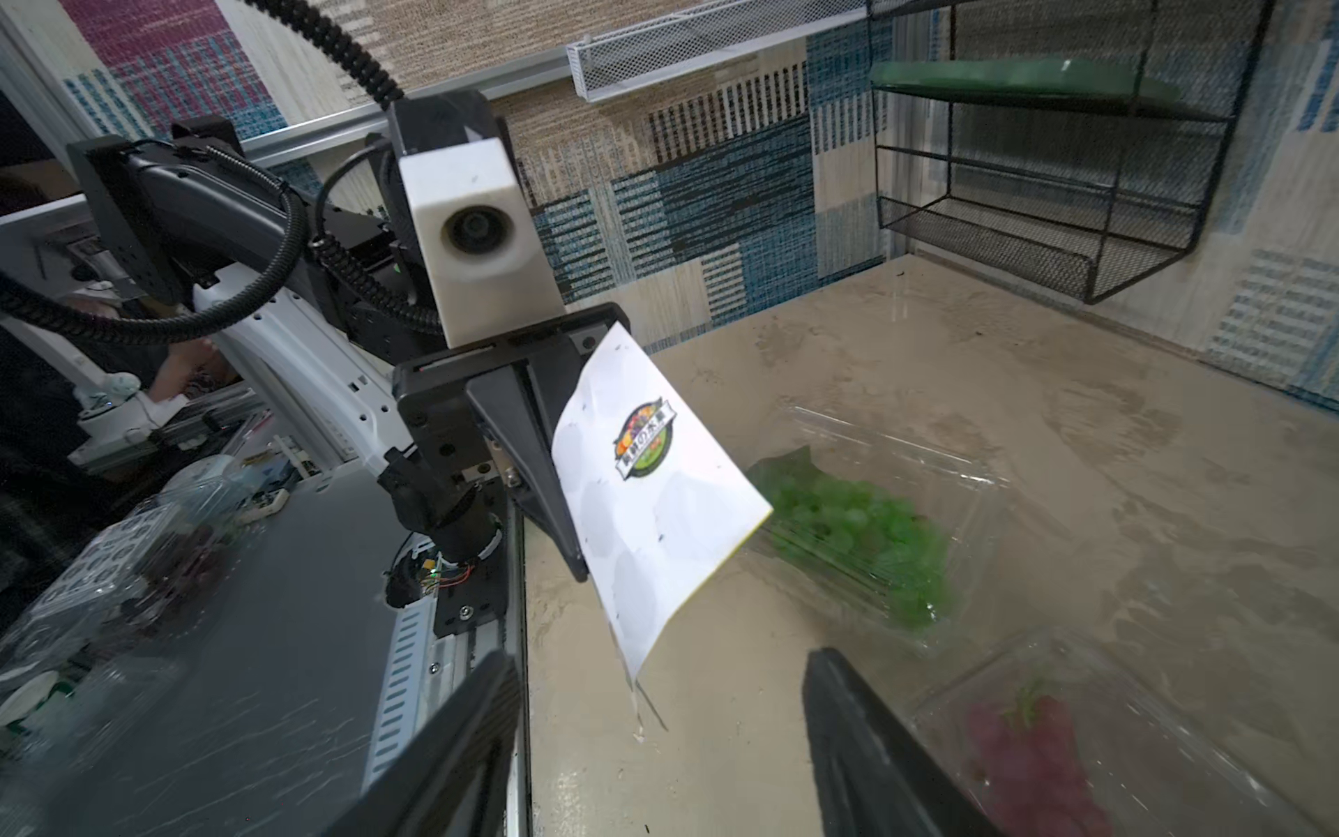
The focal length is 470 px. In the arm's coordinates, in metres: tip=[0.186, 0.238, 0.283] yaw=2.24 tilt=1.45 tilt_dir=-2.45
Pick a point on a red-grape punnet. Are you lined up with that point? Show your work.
Red-grape punnet: pixel (1050, 732)
Spot straight below the gripper: below the picture
Gap right in the picture ≈ 0.169 m
Gap up in the picture ≈ 0.077 m
Picture right, in the arm's axes = (cos(yaw), sin(yaw)) = (cos(2.24), sin(2.24)) = (-0.620, 0.784)
Picture up, in the arm's axes = (-sin(yaw), cos(yaw)) = (-0.784, -0.620)
Move = gap right × picture right + gap up × picture up = 0.169 × (-0.620, 0.784) + 0.077 × (-0.784, -0.620) = (-0.165, 0.085) m
Goal = tip + move = (0.186, 0.238) + (-0.165, 0.085) = (0.021, 0.323) m
Length of the move = √((-0.165)² + 0.085²) = 0.186 m
Lined up (within 0.02 m)? 0.186 ≥ 0.02, so no
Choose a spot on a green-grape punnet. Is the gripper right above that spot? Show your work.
Green-grape punnet: pixel (855, 522)
Spot straight below the gripper: below the picture
Gap right in the picture ≈ 0.109 m
Gap up in the picture ≈ 0.220 m
Picture right, in the arm's axes = (cos(yaw), sin(yaw)) = (cos(2.24), sin(2.24)) = (-0.620, 0.784)
Picture up, in the arm's axes = (-sin(yaw), cos(yaw)) = (-0.784, -0.620)
Move = gap right × picture right + gap up × picture up = 0.109 × (-0.620, 0.784) + 0.220 × (-0.784, -0.620) = (-0.240, -0.051) m
Goal = tip + move = (0.186, 0.238) + (-0.240, -0.051) = (-0.054, 0.187) m
Length of the move = √((-0.240)² + (-0.051)²) = 0.245 m
Lined up (within 0.02 m)? 0.245 ≥ 0.02, so no
